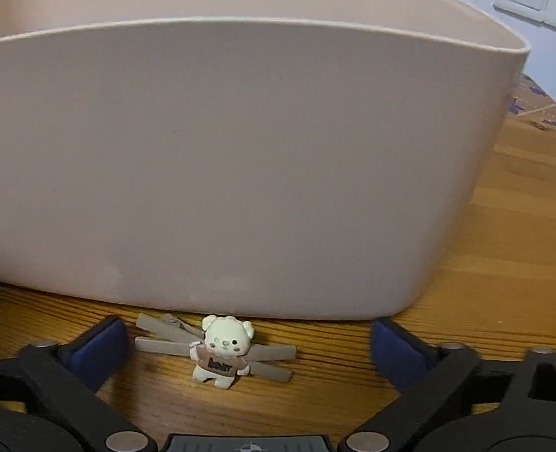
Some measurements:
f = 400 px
the surface at column 103, row 229–the surface at column 321, row 63 distance	3.3in.
the surface at column 472, row 95 depth value	3.4in.
the surface at column 244, row 75 distance from the surface at column 472, row 95	2.1in.
depth reading for the surface at column 351, row 316	6.0in.
depth to the surface at column 103, row 229	4.7in.
the surface at column 244, row 75 camera range	3.2in.
